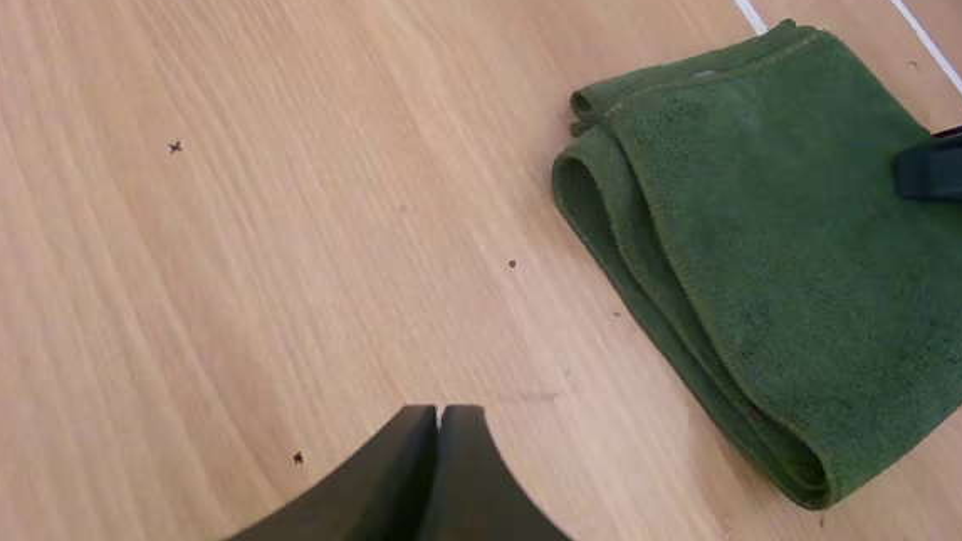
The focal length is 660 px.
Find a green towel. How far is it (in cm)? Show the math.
Position in the image: (830, 313)
Opposite edges: (659, 67), (936, 426)
Size in the image = sqrt((936 - 659)**2 + (426 - 67)**2) = 453 px
Real size ~ 20.3 cm
Distance = focal length * real size / size in the image = 660 * 20.3 / 453 = 29.6 cm
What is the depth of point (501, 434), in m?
0.235
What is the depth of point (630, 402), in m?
0.259
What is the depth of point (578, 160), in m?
0.275
